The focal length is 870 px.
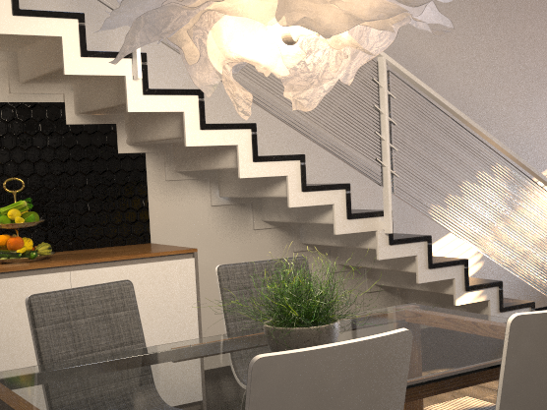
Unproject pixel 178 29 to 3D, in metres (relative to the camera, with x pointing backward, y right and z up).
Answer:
(-2.80, -0.30, 0.56)

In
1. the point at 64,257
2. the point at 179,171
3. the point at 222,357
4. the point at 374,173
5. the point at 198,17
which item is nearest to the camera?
the point at 198,17

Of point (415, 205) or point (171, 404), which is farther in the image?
point (415, 205)

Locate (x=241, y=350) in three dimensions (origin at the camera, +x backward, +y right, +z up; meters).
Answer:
(-2.80, -0.10, -0.47)

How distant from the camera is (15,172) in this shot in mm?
4739

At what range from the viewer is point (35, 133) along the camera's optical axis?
15.7ft

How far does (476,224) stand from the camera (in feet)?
17.4

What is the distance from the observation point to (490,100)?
6663 mm

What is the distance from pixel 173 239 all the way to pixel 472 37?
9.41 feet

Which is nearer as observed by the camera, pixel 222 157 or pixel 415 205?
pixel 222 157

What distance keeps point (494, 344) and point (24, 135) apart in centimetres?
302

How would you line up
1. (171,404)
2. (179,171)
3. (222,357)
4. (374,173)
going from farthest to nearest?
(179,171)
(374,173)
(222,357)
(171,404)

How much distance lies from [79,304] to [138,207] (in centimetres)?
213

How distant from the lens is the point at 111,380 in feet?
8.13

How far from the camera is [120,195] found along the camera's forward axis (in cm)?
506

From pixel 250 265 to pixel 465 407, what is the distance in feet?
5.32

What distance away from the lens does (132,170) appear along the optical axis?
509 centimetres

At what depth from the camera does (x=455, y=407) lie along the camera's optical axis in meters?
4.48

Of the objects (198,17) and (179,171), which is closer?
(198,17)

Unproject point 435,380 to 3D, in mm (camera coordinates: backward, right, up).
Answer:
(-2302, 432, -468)

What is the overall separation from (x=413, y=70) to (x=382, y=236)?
1761 millimetres

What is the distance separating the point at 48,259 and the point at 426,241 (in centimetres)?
216

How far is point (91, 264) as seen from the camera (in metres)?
4.37
